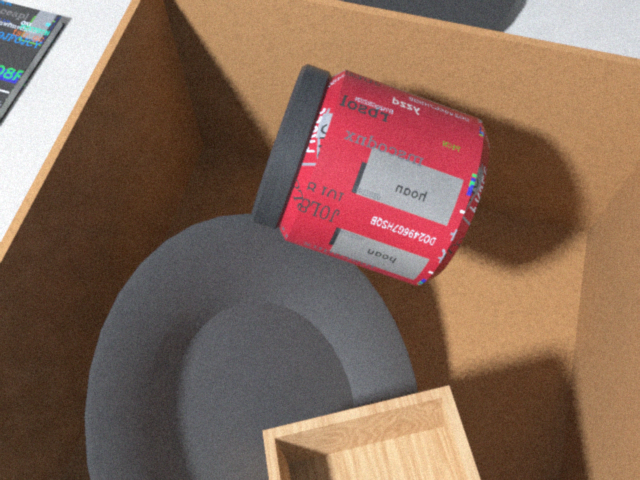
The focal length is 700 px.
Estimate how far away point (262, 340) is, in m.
0.350
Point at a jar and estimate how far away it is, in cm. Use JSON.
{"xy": [373, 175], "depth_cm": 30.3}
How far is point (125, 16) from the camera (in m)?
0.370
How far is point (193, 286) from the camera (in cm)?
32.3
